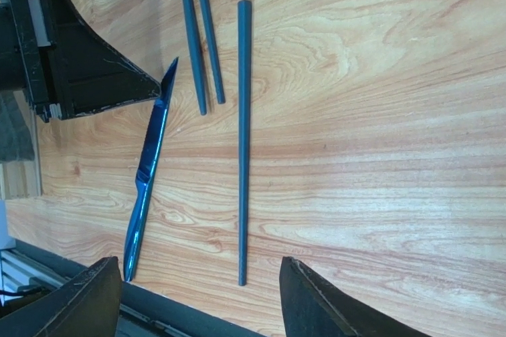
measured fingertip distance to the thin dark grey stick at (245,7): 19.2 cm
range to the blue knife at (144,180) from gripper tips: 25.3 cm
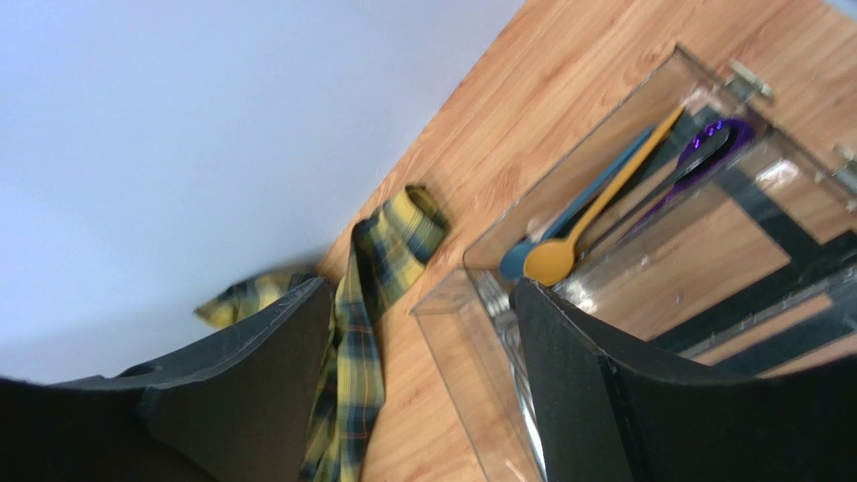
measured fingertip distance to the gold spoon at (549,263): 23.8 cm
